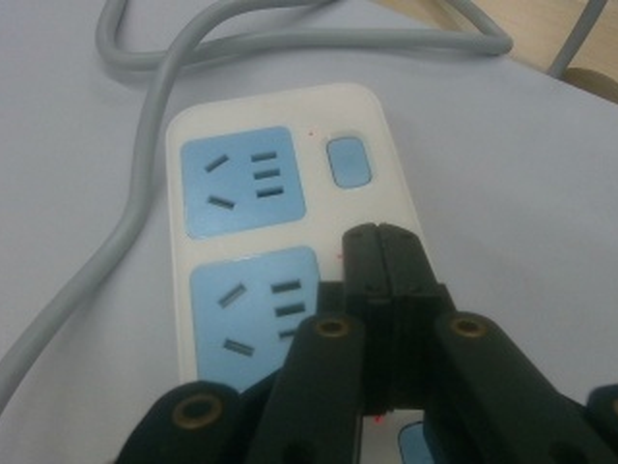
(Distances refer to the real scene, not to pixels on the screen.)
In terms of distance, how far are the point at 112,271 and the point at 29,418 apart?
0.049 m

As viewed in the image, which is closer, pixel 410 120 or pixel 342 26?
pixel 410 120

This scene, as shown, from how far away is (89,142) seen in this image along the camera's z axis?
0.174 m

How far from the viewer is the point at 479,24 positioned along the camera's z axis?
20.2cm

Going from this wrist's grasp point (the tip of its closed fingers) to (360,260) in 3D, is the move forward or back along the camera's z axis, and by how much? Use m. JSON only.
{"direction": "back", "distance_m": 0.025}

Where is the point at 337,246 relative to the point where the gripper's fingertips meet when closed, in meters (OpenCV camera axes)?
(-0.009, -0.002, 0.006)

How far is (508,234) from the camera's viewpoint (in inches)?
5.81

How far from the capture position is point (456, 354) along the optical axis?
0.063m

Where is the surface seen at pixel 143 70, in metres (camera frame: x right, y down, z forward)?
(-0.069, -0.068, 0.181)

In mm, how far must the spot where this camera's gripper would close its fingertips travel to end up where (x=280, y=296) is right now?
26

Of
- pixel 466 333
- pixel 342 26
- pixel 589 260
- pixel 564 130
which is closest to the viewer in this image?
pixel 466 333

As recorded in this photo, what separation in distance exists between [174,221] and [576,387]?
0.133 meters

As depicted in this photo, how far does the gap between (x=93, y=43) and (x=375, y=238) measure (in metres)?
0.176

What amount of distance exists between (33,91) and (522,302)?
212 mm

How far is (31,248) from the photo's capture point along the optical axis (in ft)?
0.513

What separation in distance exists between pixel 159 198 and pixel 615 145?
0.592 ft

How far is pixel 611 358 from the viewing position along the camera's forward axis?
5.06 inches

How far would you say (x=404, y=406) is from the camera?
0.261 ft

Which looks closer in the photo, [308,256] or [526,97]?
[308,256]

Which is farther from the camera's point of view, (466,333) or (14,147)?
(14,147)

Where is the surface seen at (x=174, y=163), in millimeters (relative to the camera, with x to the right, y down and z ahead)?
(-41, -21, 132)

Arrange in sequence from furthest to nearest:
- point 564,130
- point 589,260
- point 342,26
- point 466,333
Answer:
point 342,26 → point 564,130 → point 589,260 → point 466,333

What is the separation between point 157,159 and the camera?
0.165 meters

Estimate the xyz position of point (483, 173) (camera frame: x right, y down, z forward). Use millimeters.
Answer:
(68, -23, 158)

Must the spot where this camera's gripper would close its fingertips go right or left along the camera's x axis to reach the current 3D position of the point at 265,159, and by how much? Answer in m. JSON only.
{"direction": "left", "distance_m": 0.030}

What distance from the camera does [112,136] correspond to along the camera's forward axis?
17.4 centimetres

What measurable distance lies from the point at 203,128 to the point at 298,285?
0.061 meters
